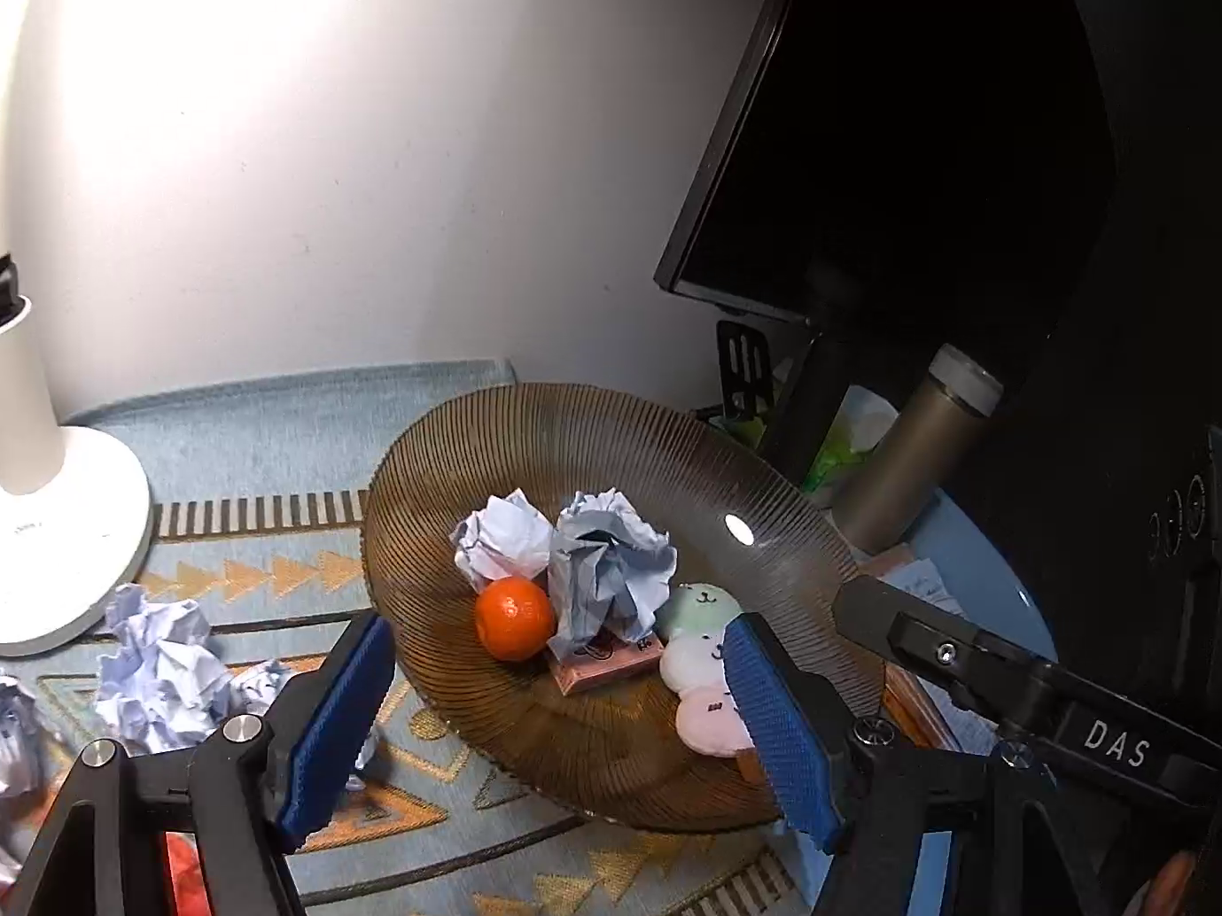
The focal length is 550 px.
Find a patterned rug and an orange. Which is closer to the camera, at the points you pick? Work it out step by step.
Patterned rug: pixel (488, 910), depth ≈ 16.1 cm
Orange: pixel (513, 606), depth ≈ 23.7 cm
Compare the depths: 16.1 < 23.7
Closer to the camera: patterned rug
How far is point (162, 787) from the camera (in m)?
0.06
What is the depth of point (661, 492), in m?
0.36
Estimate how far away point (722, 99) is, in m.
0.31
